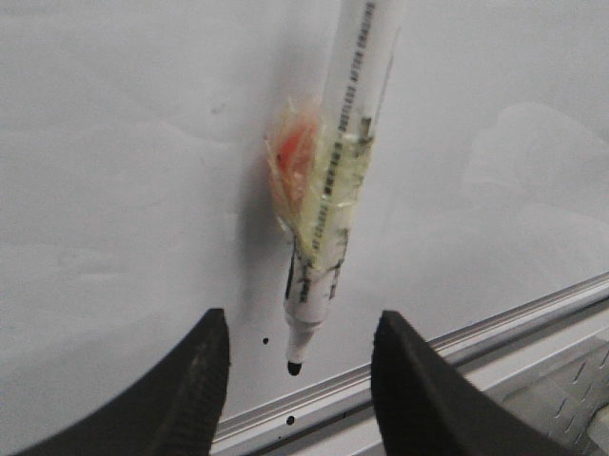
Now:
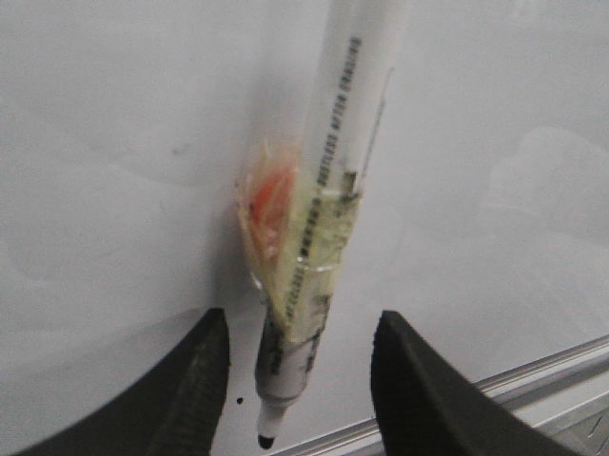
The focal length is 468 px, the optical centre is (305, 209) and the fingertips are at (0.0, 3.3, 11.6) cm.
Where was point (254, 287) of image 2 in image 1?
[281, 231]
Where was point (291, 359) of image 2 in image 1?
[318, 287]
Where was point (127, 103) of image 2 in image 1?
[174, 69]
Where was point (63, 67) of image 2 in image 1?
[120, 39]
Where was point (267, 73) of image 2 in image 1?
[290, 40]
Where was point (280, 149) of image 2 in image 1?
[303, 105]
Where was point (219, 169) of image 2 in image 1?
[250, 125]
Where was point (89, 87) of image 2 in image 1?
[142, 56]
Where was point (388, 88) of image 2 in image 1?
[396, 45]
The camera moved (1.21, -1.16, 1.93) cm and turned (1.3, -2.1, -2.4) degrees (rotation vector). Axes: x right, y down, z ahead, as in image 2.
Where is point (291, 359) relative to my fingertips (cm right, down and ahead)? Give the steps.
In image 1: (318, 287)
Lens distortion: small
Without the rotation = (318, 287) rotated by (-1.3, 2.1, 2.4) degrees = (332, 299)
Parallax in y = 299 - 359 = -60 px
Pixels from centre = 299 - 209 = 90 px
Depth = (focal length * move down - pixels from centre * move ahead) / parallax = (468 * (-1.16) - 90 * 1.93) / (-60) = (-542.88 - 173.7) / (-60) = -716.58 / (-60) = 11.9 cm
Right of the camera = (x - centre x) * depth / focal length = (291 - 305) * 11.9 / 468 = -0.4 cm
Down from the camera = (y - centre y) * depth / focal length = (359 - 209) * 11.9 / 468 = 3.8 cm
From the fingertips = (right, down, depth) - fingertips = (-0.4, 3.8, 11.9) - (0.0, 3.3, 11.6) = (-0.4, 0.5, 0.3) cm
Would closing now pinch that exact spot? yes
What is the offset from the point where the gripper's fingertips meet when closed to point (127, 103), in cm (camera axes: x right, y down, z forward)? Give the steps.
In image 1: (174, 69)
Lens distortion: small
Without the rotation = (174, 69) rotated by (-1.3, 2.1, 2.4) degrees = (199, 77)
Parallax in x = 199 - 127 = 72 px
Pixels from centre = 199 - 305 = -106 px
Depth = (focal length * move right - pixels from centre * move ahead) / parallax = (468 * 1.21 - (-106) * 1.93) / 72 = (566.28 - (-204.58)) / 72 = 770.86 / 72 = 10.7 cm
Right of the camera = (x - centre x) * depth / focal length = (127 - 305) * 10.7 / 468 = -4.1 cm
Down from the camera = (y - centre y) * depth / focal length = (103 - 209) * 10.7 / 468 = -2.4 cm
From the fingertips = (right, down, depth) - fingertips = (-4.1, -2.4, 10.7) - (0.0, 3.3, 11.6) = (-4.1, -5.7, -0.9) cm
Would closing now pinch that exact spot? no
